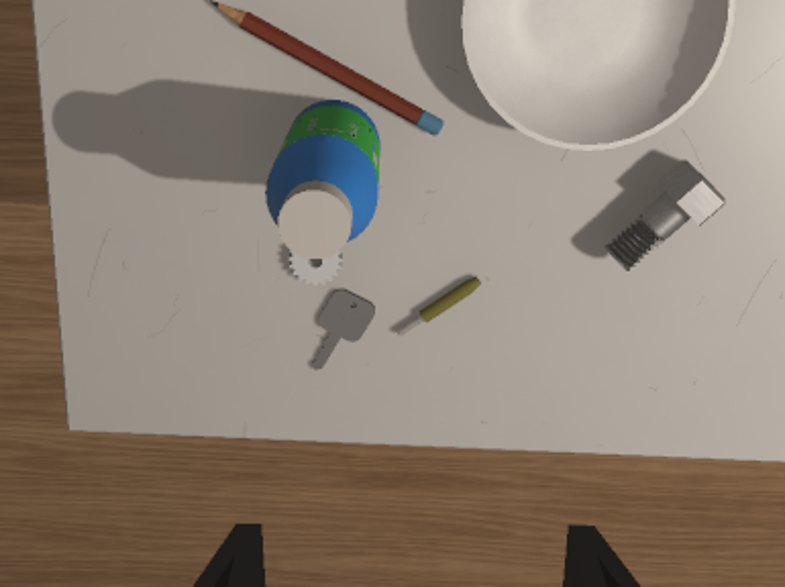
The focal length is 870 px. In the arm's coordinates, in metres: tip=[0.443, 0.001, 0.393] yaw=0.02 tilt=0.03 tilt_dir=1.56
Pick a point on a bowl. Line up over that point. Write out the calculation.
Bowl: at (598, 13)
Where the gripper would land: (396, 70)
Gap right in the image ≈ 0.105 m
Gap up in the image ≈ 0.030 m
Image right, in the arm's axes = (cos(yaw), sin(yaw)) = (cos(0.02), sin(0.02)) = (1.000, 0.020)
Image up, in the arm's axes = (-sin(yaw), cos(yaw)) = (-0.020, 1.000)
Move = gap right × image right + gap up × image up = 0.105 × (1.000, 0.020) + 0.030 × (-0.020, 1.000) = (0.104, 0.032) m
Goal = tip + move = (0.443, 0.001) + (0.104, 0.032) = (0.547, 0.033) m
Distance to move = √(0.104² + 0.032²) = 0.109 m
Already lined up (within 0.02 m)? 0.109 ≥ 0.02, so no
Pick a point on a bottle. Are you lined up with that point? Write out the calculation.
Bottle: at (325, 178)
Where the gripper would land: (396, 70)
Gap right in the image ≈ -0.031 m
Gap up in the image ≈ -0.026 m
Image right, in the arm's axes = (cos(yaw), sin(yaw)) = (cos(0.02), sin(0.02)) = (1.000, 0.020)
Image up, in the arm's axes = (-sin(yaw), cos(yaw)) = (-0.020, 1.000)
Move = gap right × image right + gap up × image up = -0.031 × (1.000, 0.020) + (-0.026) × (-0.020, 1.000) = (-0.030, -0.027) m
Goal = tip + move = (0.443, 0.001) + (-0.030, -0.027) = (0.413, -0.026) m
Distance to move = √((-0.030)² + (-0.027)²) = 0.040 m
Lined up (within 0.02 m)? 0.040 ≥ 0.02, so no
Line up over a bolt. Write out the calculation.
Bolt: at (667, 212)
Where the gripper would land: (396, 70)
Gap right in the image ≈ 0.145 m
Gap up in the image ≈ -0.072 m
Image right, in the arm's axes = (cos(yaw), sin(yaw)) = (cos(0.02), sin(0.02)) = (1.000, 0.020)
Image up, in the arm's axes = (-sin(yaw), cos(yaw)) = (-0.020, 1.000)
Move = gap right × image right + gap up × image up = 0.145 × (1.000, 0.020) + (-0.072) × (-0.020, 1.000) = (0.146, -0.069) m
Goal = tip + move = (0.443, 0.001) + (0.146, -0.069) = (0.589, -0.068) m
Distance to move = √(0.146² + (-0.069)²) = 0.161 m
Already lined up (within 0.02 m)? 0.161 ≥ 0.02, so no
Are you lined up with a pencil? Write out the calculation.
Pencil: at (333, 68)
Where the gripper would land: (396, 70)
Gap right in the image ≈ -0.032 m
Gap up in the image ≈ 0.003 m
Image right, in the arm's axes = (cos(yaw), sin(yaw)) = (cos(0.02), sin(0.02)) = (1.000, 0.020)
Image up, in the arm's axes = (-sin(yaw), cos(yaw)) = (-0.020, 1.000)
Move = gap right × image right + gap up × image up = -0.032 × (1.000, 0.020) + 0.003 × (-0.020, 1.000) = (-0.032, 0.002) m
Goal = tip + move = (0.443, 0.001) + (-0.032, 0.002) = (0.411, 0.003) m
Distance to move = √((-0.032)² + 0.002²) = 0.032 m
Lined up (within 0.02 m)? 0.032 ≥ 0.02, so no
